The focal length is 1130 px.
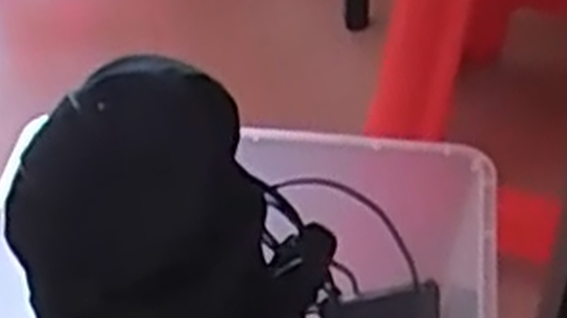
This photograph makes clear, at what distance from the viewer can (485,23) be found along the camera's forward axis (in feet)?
4.515

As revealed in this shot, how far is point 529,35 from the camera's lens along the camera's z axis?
1.402 metres

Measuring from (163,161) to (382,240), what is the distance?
0.161 metres

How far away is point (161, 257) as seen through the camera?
667mm

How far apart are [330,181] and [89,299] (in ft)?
0.574

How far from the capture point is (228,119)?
2.289 feet

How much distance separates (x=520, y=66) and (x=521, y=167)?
14.1cm

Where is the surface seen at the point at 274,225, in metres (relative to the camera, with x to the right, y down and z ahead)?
(-0.006, 0.043, 0.740)

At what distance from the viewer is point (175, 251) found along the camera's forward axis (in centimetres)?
67.0

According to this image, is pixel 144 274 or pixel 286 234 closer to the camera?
pixel 144 274

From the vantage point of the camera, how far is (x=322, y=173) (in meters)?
0.724

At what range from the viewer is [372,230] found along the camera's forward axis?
2.446 ft

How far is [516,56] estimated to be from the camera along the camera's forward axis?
4.684ft

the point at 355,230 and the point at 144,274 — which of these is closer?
the point at 144,274

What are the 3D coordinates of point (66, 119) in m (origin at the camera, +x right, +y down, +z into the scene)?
(-0.130, -0.023, 0.671)

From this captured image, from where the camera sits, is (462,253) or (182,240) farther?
(462,253)

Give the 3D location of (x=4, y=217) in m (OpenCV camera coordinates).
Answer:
(-0.164, 0.034, 0.658)

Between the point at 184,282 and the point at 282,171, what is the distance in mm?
105

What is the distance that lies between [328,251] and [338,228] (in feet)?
0.055

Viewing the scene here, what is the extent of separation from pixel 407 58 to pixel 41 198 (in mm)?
439

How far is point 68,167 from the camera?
0.671 meters
